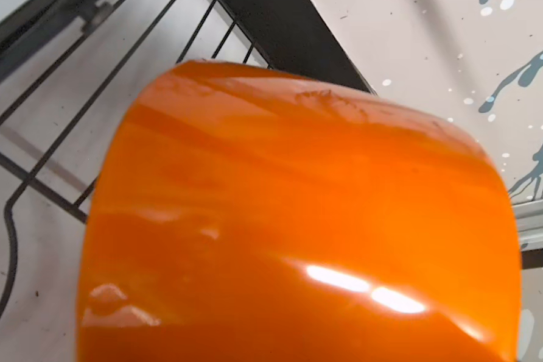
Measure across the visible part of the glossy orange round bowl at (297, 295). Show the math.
Physical size ≈ 7.6 cm
Edge pixels: (80, 279), (519, 285)
Apparent size = √((519 − 80)² + (285 − 279)²) = 439 px
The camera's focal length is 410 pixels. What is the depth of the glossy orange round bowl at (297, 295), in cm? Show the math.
Distance from the camera = focal length × physical size ÷ apparent size = 410 × 7.6 ÷ 439 = 7.1 cm
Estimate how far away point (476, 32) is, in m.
0.448
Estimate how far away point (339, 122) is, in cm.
8.5
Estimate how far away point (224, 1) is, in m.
0.257
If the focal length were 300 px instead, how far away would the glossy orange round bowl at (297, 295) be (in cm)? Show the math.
Distance from the camera = focal length × physical size ÷ apparent size = 300 × 7.6 ÷ 439 = 5.2 cm
